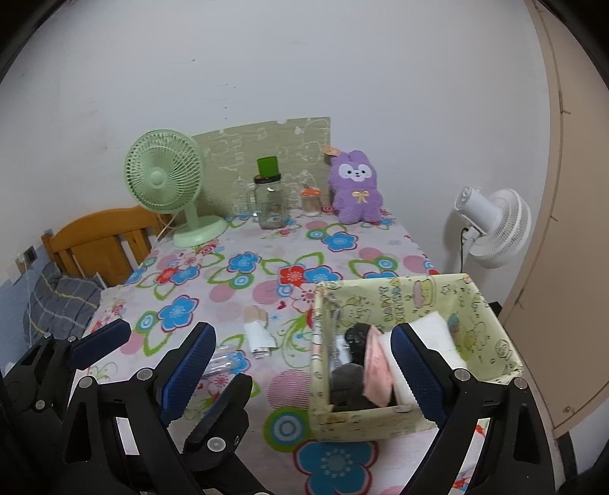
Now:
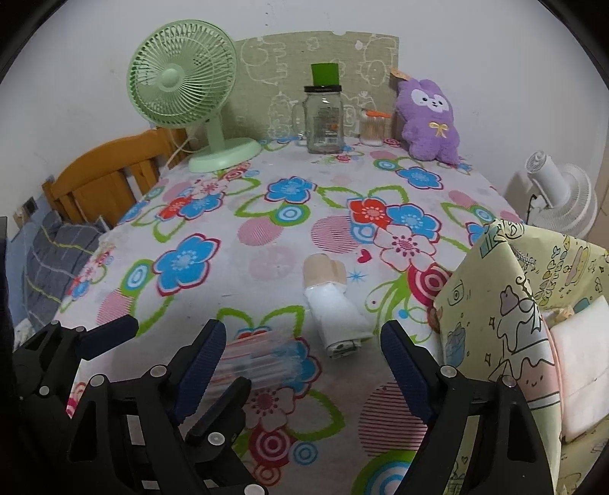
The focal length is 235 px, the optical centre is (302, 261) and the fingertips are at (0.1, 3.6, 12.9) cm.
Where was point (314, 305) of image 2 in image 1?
[247, 333]
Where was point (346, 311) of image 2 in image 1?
[262, 334]
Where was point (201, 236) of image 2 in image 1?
[186, 296]
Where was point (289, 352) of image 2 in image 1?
[233, 356]
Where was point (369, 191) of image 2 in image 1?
[296, 259]
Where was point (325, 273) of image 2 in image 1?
[253, 316]
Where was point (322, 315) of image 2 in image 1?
[251, 338]
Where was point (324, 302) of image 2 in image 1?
[251, 331]
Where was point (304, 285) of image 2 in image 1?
[244, 323]
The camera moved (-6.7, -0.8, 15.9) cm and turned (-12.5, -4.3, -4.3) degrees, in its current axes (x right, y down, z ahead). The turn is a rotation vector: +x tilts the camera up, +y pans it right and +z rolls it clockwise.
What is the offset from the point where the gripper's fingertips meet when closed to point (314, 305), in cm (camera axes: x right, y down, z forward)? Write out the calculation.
Match in image 1: (247, 333)
Lens distortion: too large to triangulate
Depth ≈ 17.5 cm
Right of the camera = (x - centre x) * depth / focal length = (314 - 302) * 17.5 / 235 = 0.9 cm
Down from the camera = (y - centre y) * depth / focal length = (305 - 261) * 17.5 / 235 = 3.3 cm
Offset = (right, down, depth) - fingertips = (0.9, 3.3, 17.5) - (0.1, 3.6, 12.9) = (0.8, -0.3, 4.6) cm
Would the fingertips close on that exact spot? no
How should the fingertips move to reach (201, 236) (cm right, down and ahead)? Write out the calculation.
Match in image 1: (186, 296)
Lens distortion: small
With the camera's turn undone = (186, 296) rotated by (12.5, 4.3, 4.3) degrees = (207, 236)
Parallax in x = 207 - 201 = 6 px, too small to triangulate
Depth ≈ 27.0 cm
Right of the camera ≈ -12.5 cm
Down from the camera ≈ -3.0 cm
Offset = (right, down, depth) - fingertips = (-12.5, -3.0, 27.0) - (0.1, 3.6, 12.9) = (-12.6, -6.6, 14.1) cm
Would the fingertips close on that exact spot? no
